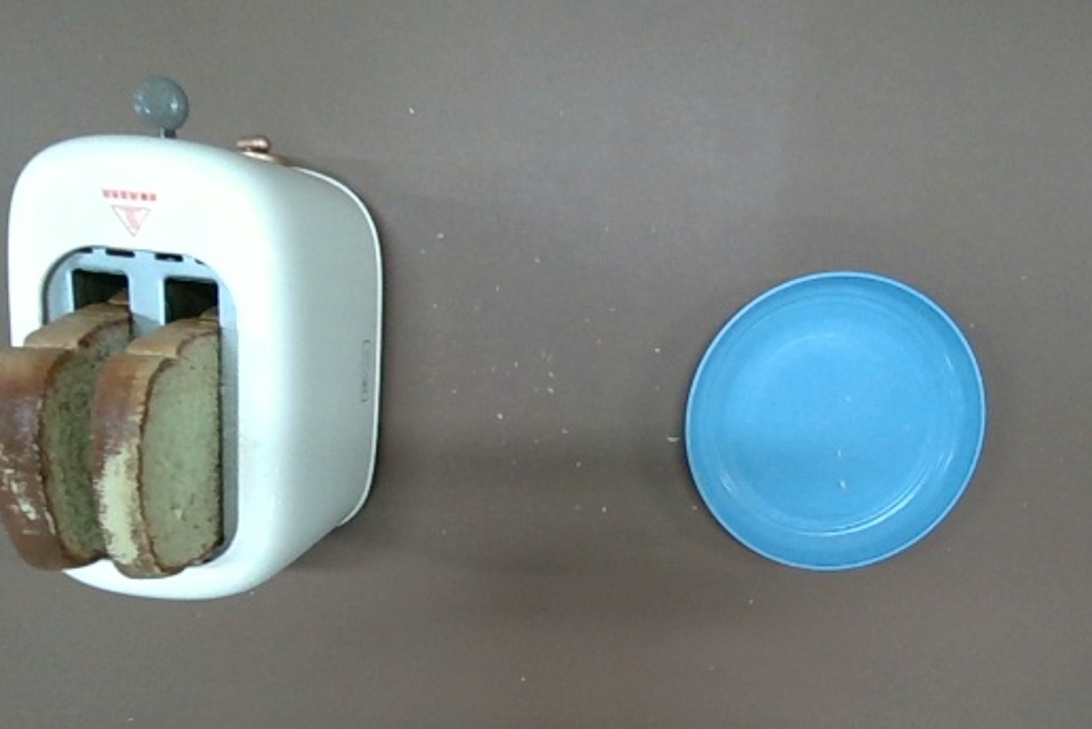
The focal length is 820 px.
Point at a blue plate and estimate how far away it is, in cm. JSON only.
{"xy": [837, 394], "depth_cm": 54.8}
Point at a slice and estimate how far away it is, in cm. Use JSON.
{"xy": [157, 398], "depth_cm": 33.0}
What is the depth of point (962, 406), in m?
0.54
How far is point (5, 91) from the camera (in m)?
0.50
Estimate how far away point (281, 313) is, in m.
0.38
